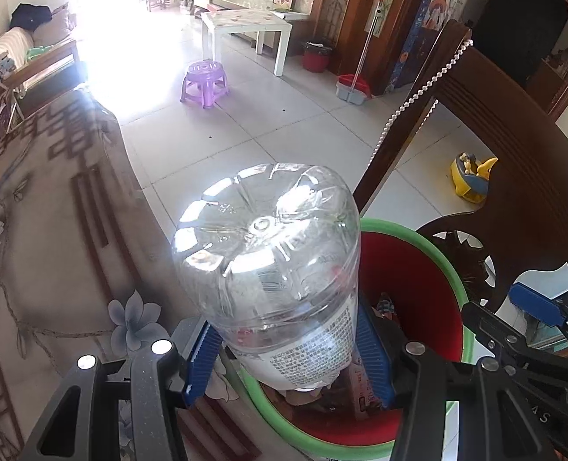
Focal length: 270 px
<question>Quick one: depth of pixel (451, 213)?
[a] 62.9 cm
[b] 133.2 cm
[c] 29.7 cm</question>
<answer>[b]</answer>
<question>Pixel (140, 191) — depth?
[a] 106.8 cm
[b] 28.3 cm
[c] 55.0 cm</question>
<answer>[b]</answer>
<question>Is pixel (481, 212) less than 50 cm away from where the picture was taken?
[a] No
[b] Yes</question>
<answer>[b]</answer>
<question>From where this photo was taken, how far away is pixel (61, 263)?
[a] 20.1 cm
[b] 9.6 cm
[c] 4.6 cm
[d] 2.2 cm</question>
<answer>[a]</answer>
<question>Is pixel (108, 301) nearer the camera than pixel (132, 153), or is it the reverse?
[a] pixel (108, 301)
[b] pixel (132, 153)</question>
<answer>[a]</answer>
<question>Find the distance between pixel (182, 13) and the camera.
[a] 947.2 cm
[b] 265.2 cm
[c] 501.2 cm</question>
<answer>[b]</answer>
